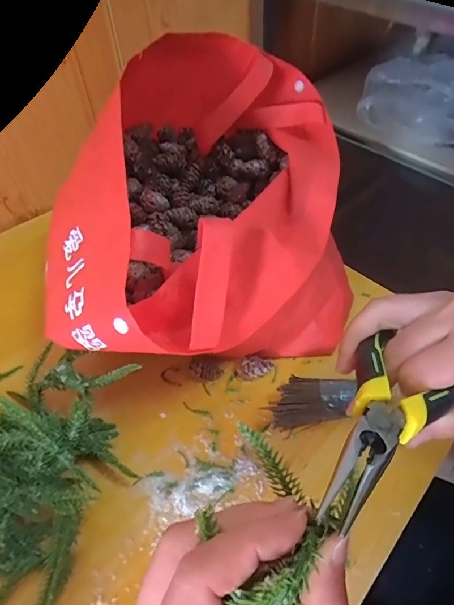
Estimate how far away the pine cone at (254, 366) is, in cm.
41.4
